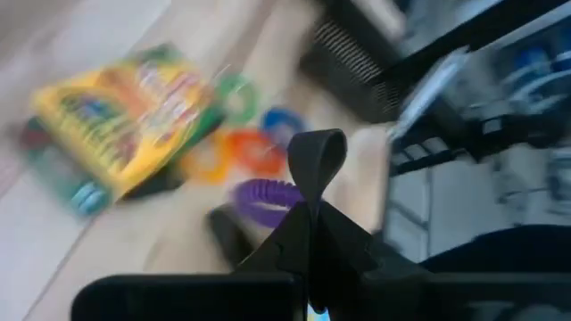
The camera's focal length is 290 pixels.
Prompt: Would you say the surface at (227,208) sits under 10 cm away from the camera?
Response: No

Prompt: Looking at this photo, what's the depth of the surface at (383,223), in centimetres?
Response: 36.2 cm

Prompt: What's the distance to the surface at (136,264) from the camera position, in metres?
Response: 0.191 m

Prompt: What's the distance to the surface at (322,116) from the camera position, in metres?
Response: 0.351 m

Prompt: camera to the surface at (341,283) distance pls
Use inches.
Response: 2.7 in

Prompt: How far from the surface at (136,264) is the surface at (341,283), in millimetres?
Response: 170 mm

